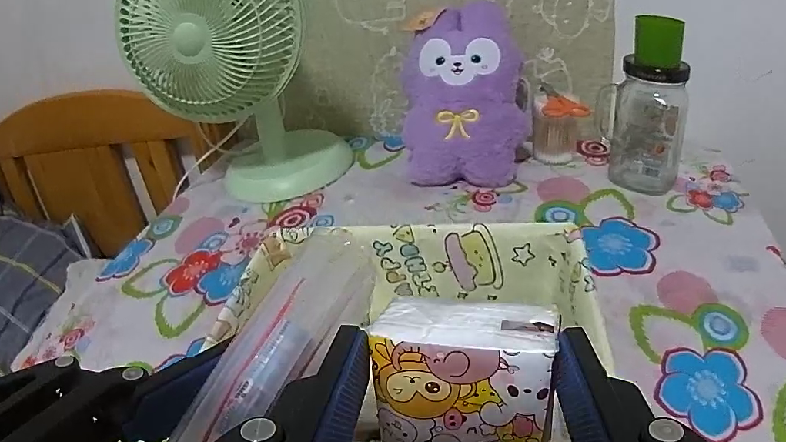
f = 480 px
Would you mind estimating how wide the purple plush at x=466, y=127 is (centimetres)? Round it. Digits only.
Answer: 12
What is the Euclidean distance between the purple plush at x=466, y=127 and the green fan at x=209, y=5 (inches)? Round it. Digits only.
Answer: 11
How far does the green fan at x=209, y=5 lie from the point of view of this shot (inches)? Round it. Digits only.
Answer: 14
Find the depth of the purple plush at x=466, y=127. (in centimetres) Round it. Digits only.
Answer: 50
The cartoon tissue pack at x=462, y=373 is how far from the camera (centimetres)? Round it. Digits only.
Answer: 12
